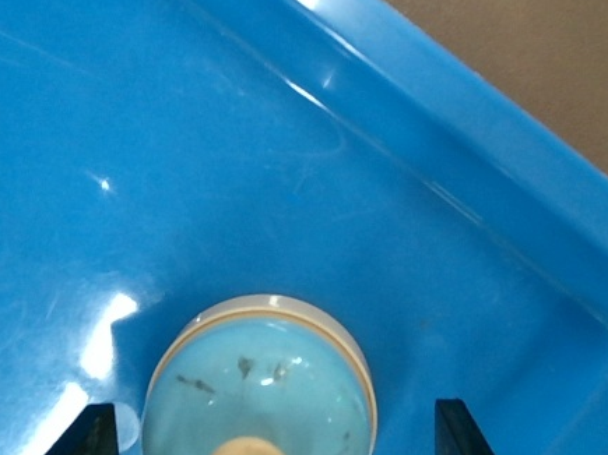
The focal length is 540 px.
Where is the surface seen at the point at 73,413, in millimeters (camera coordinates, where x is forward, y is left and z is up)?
(163, 69, -56)

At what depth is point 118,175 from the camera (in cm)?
15.7

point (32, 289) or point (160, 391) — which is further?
point (32, 289)

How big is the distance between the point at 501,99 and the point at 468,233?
0.143 ft

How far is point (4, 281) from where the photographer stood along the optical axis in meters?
0.159

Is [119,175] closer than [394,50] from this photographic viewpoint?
No

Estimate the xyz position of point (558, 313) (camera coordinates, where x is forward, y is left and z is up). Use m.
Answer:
(0.157, -0.074, -0.025)

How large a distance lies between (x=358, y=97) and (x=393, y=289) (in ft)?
0.185

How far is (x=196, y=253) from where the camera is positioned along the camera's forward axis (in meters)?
0.159

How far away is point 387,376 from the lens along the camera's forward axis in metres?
0.161

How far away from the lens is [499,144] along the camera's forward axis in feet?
0.417

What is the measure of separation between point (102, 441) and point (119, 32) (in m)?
0.112

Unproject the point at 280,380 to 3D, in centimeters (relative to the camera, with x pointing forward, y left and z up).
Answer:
(13.0, 0.6, -3.6)

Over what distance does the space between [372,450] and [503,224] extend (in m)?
0.074

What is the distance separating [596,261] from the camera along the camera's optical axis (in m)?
0.135

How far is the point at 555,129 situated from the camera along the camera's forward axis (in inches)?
6.17

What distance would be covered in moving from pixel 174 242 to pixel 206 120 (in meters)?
0.036

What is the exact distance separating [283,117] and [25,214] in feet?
0.262

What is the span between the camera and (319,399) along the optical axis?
0.428 feet

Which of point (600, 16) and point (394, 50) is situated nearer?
point (394, 50)

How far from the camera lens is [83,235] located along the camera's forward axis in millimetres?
158
